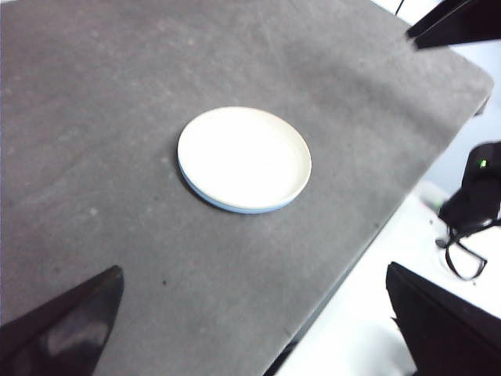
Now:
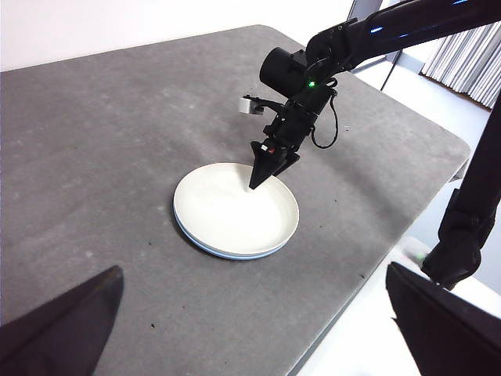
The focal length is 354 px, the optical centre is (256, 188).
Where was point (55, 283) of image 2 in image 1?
[62, 242]
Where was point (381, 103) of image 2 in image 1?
[399, 30]
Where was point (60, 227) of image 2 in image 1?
[61, 184]
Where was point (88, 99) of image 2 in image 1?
[77, 37]
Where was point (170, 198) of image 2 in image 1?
[174, 149]
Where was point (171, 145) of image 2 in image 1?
[170, 88]
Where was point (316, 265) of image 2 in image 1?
[329, 216]
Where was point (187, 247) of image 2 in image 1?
[195, 201]
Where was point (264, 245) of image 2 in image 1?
[275, 197]
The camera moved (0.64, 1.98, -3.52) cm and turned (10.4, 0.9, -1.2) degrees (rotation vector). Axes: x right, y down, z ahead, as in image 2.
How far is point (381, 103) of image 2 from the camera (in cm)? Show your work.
In image 1: (399, 30)
Lens distortion: small
Corrected for the turn = (399, 30) rotated by (-10.4, -0.9, 1.2) degrees = (387, 105)
Shift in x = 387 - 381 = 6 px, too small to triangulate
Depth ~ 100.4 cm
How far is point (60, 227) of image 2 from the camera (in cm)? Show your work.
In image 1: (61, 184)
Lens distortion: small
Corrected for the turn = (61, 184) rotated by (-10.4, -0.9, 1.2) degrees = (50, 245)
Shift in y = 245 - 227 = 18 px
Pixels from centre = 245 - 188 = 57 px
Depth = (focal length * move down - pixels from centre * move ahead) / shift = (354 * 1.98 - 57 * (-3.52)) / 18 = (700.92 - (-200.64)) / 18 = 901.56 / 18 = 50.1 cm
